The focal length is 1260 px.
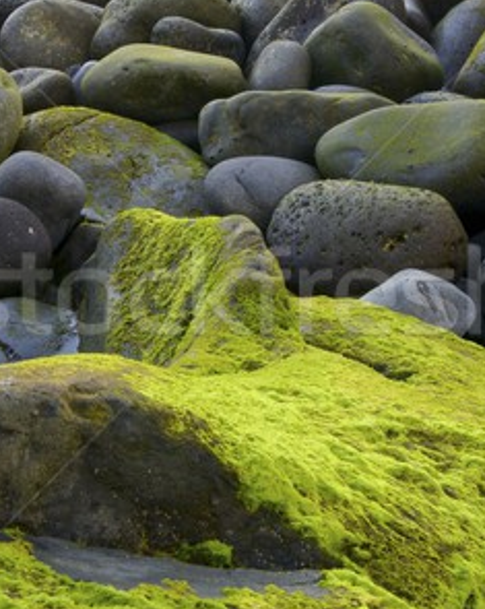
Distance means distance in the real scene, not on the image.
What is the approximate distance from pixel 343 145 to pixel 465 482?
301 cm

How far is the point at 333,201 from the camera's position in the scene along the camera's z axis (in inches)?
208

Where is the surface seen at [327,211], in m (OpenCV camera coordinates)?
(0.35, -0.39, 5.27)

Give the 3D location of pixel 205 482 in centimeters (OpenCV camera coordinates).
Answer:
(-7, 34, 239)

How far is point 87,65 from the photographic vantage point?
6.80 meters

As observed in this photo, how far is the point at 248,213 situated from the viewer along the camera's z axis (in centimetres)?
565

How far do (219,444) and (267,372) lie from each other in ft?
3.03

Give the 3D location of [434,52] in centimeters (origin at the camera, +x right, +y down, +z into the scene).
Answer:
(108, -141, 708)

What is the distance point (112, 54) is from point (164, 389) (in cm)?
425

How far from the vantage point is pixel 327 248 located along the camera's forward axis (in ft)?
17.1

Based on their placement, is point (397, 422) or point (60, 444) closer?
point (60, 444)

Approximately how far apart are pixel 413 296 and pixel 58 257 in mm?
1633

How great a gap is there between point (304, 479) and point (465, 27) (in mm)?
5207

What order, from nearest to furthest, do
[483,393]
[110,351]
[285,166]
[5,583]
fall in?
[5,583], [483,393], [110,351], [285,166]

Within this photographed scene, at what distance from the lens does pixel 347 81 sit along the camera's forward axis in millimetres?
6593

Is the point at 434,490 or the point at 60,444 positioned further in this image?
the point at 434,490

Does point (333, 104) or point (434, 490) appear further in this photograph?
point (333, 104)

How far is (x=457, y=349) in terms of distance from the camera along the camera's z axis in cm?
388

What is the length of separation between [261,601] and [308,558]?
0.21 metres

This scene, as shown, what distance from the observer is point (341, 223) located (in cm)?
522

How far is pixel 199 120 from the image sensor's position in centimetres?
635

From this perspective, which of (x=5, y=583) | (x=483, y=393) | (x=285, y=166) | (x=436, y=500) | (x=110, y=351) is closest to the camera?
(x=5, y=583)

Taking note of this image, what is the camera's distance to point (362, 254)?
5.14m
